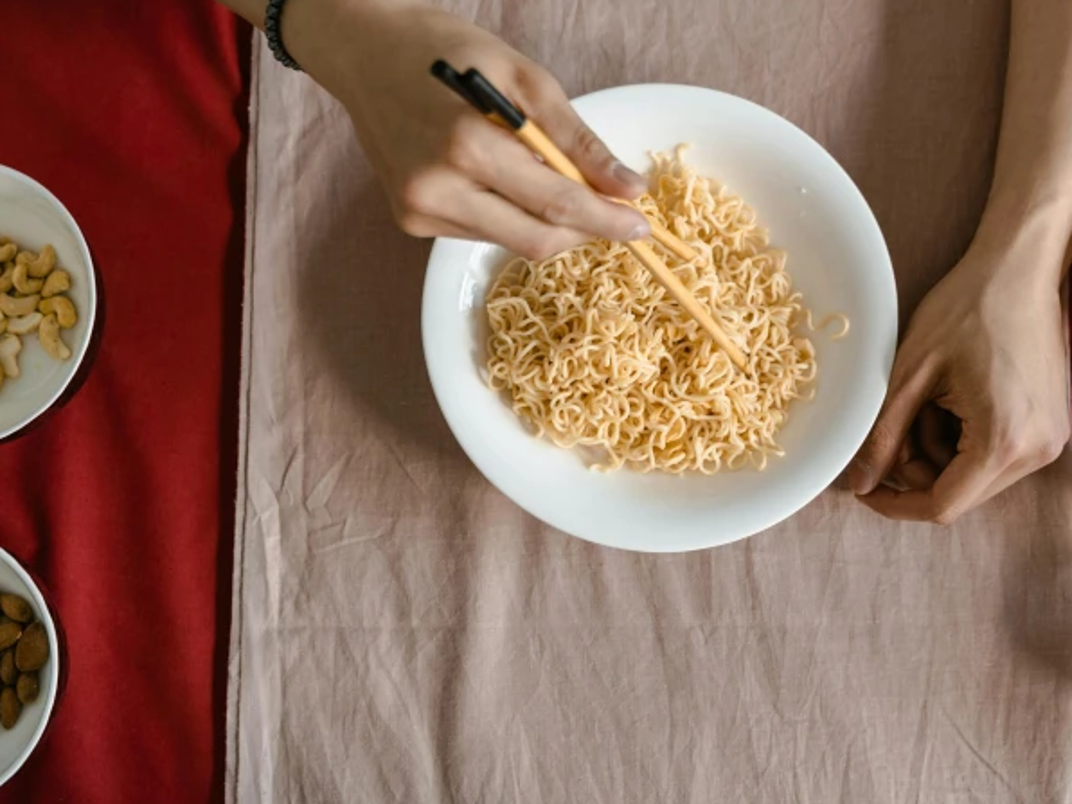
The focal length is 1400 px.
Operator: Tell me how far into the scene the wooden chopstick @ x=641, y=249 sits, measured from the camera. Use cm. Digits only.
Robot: 63.4
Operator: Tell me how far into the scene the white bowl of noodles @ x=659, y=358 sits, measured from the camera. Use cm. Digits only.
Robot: 71.2
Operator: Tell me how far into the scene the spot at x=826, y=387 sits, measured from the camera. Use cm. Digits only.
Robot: 70.2
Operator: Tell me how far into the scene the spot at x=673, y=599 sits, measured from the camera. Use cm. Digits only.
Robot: 73.1
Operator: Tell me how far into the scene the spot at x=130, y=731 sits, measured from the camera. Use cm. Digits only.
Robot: 72.5
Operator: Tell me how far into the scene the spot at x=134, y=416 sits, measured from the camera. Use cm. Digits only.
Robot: 73.6
